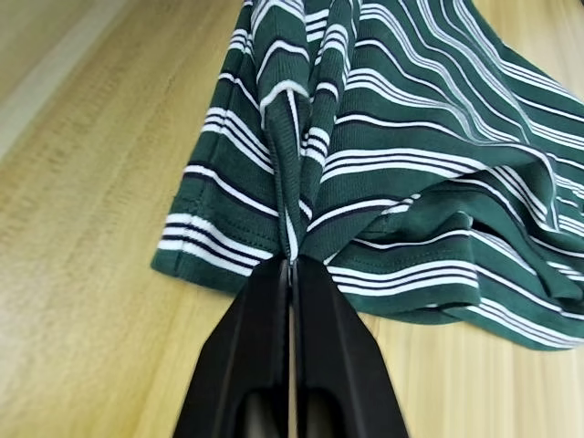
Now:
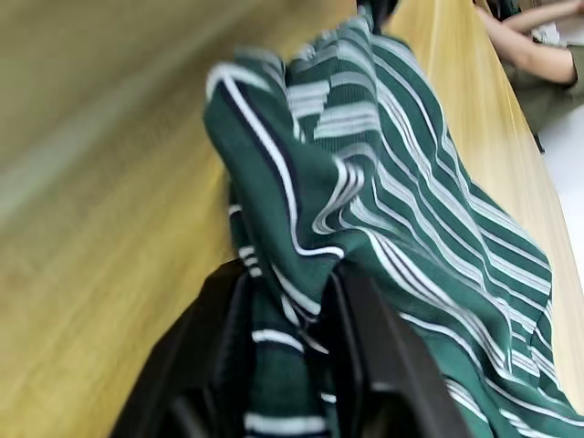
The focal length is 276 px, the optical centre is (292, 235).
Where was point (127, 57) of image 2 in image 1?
out of view
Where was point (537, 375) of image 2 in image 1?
out of view
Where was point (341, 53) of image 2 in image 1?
out of view
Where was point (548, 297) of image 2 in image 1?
out of view
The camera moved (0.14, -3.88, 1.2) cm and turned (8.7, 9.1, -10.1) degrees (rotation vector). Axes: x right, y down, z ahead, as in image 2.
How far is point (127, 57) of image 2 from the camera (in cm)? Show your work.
Same point in image 1: out of view, so can't triangulate
Depth by eye ≈ 9.2 cm
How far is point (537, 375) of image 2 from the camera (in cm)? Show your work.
Same point in image 1: out of view, so can't triangulate
Depth by eye ≈ 18.6 cm
